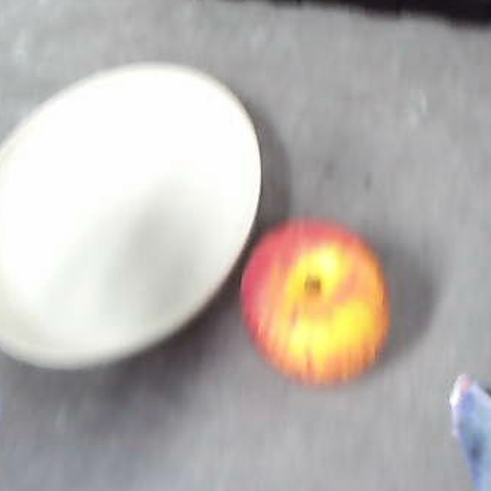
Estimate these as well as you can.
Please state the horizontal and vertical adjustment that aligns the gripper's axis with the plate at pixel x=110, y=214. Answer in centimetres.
left: 7.7cm; down: 5.5cm
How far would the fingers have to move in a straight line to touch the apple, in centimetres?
16.8cm
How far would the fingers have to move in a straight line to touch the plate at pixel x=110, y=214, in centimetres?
31.8cm
